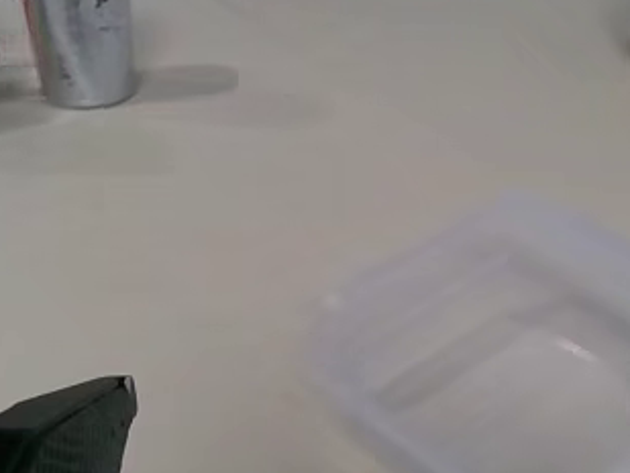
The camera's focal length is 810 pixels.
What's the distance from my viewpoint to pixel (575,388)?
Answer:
About 26.5 centimetres.
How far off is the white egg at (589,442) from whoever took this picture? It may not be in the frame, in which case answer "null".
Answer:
null
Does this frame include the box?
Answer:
Yes.
